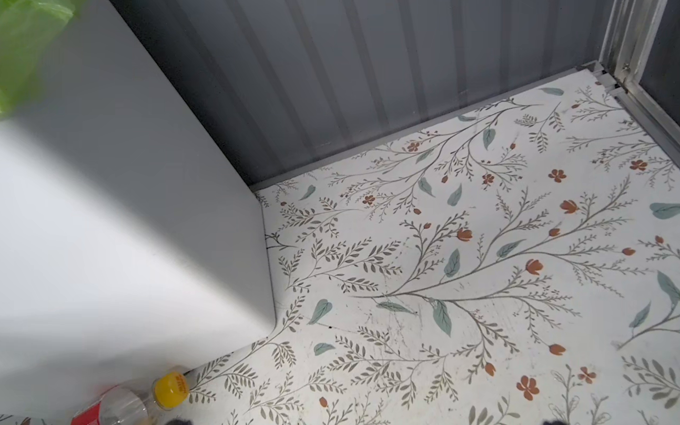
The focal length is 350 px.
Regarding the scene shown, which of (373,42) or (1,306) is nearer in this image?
(1,306)

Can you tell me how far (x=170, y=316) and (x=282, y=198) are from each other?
227 millimetres

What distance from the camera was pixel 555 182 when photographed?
0.364m

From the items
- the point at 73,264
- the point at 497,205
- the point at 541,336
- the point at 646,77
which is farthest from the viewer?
the point at 646,77

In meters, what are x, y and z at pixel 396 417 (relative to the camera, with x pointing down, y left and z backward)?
(0.168, -0.049, -0.294)

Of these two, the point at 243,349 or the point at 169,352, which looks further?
the point at 243,349

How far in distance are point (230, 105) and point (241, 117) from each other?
20 millimetres

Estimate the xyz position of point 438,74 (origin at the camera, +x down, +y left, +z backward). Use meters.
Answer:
(-0.167, -0.129, -0.466)

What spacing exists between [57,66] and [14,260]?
11.1cm

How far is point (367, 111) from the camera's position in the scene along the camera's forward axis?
497mm

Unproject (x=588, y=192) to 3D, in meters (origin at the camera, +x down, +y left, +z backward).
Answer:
(-0.019, -0.254, -0.345)

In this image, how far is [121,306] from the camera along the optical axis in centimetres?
28.4

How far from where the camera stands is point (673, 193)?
0.313 meters

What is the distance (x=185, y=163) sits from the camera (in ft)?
1.100

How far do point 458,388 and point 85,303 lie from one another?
299 millimetres

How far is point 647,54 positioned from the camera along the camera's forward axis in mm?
422

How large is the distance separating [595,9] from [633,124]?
5.82 inches

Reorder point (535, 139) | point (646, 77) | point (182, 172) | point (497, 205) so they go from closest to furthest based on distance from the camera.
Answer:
point (182, 172), point (497, 205), point (535, 139), point (646, 77)

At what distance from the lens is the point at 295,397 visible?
0.337 m

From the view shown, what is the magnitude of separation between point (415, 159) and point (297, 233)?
175 mm

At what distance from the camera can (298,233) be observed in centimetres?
45.4

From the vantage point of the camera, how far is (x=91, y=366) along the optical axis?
1.105 feet

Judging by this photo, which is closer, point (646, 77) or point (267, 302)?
point (267, 302)
